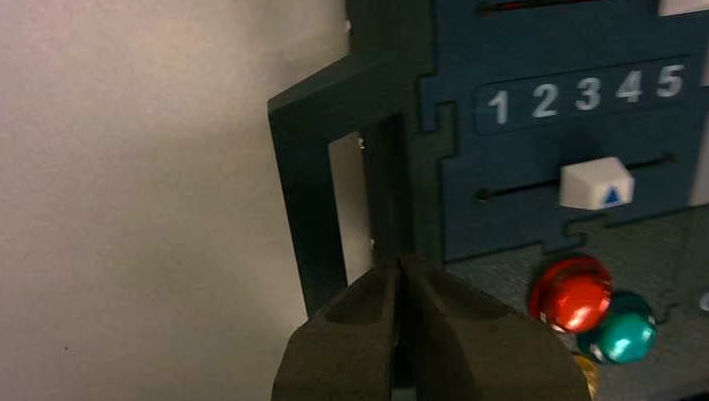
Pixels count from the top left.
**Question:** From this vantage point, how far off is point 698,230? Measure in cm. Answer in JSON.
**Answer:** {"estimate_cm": 16.4}

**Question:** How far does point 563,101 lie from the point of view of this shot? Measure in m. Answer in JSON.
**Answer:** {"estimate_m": 0.131}

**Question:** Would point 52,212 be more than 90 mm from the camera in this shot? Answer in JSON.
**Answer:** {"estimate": true}

